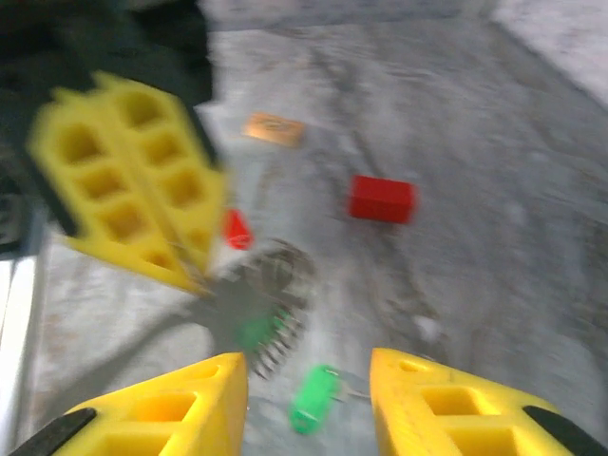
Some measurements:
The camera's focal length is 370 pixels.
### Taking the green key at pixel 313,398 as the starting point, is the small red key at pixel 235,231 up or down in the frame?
up

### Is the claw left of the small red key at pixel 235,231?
no

